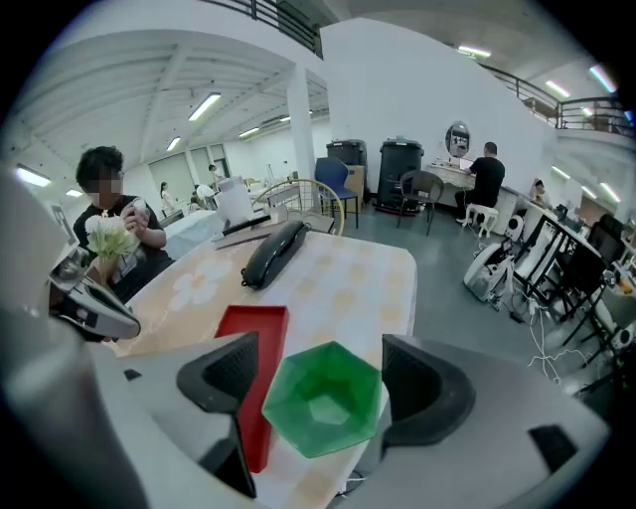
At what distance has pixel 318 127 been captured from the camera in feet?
9.701

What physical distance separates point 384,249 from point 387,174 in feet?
6.714

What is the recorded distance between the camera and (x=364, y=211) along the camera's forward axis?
7.272 ft

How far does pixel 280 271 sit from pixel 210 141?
619.1 centimetres

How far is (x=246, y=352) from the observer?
0.070m

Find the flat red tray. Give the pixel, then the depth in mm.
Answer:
(268,343), 176 mm

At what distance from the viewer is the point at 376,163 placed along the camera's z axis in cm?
222.1

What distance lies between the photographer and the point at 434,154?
177.8 cm

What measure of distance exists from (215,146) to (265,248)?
6276 millimetres

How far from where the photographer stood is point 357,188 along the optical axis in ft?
6.274

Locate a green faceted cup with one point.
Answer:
[324, 398]

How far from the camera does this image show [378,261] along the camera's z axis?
0.937 ft

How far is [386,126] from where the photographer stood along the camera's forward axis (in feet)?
6.009

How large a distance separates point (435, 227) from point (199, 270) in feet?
7.766

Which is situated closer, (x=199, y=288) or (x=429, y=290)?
(x=199, y=288)

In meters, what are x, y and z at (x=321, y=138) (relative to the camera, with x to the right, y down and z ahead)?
(0.064, -2.873, 3.050)

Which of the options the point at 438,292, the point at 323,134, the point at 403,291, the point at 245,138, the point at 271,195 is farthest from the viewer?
the point at 245,138

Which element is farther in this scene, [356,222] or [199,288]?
[356,222]

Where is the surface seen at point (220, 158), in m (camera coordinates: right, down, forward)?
(-3.496, -3.525, 4.168)
